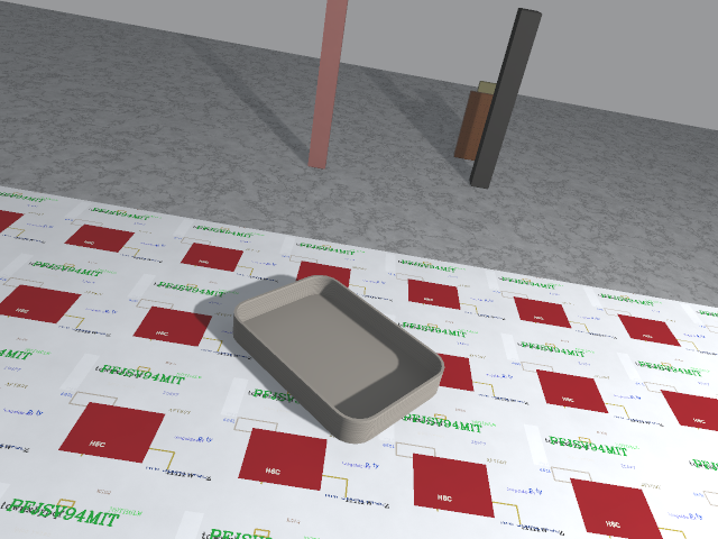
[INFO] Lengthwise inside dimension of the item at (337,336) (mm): 226
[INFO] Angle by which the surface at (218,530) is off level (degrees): 0
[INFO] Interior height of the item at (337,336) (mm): 30
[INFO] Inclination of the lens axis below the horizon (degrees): 32
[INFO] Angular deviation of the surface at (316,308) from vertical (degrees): 90
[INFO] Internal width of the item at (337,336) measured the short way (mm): 155
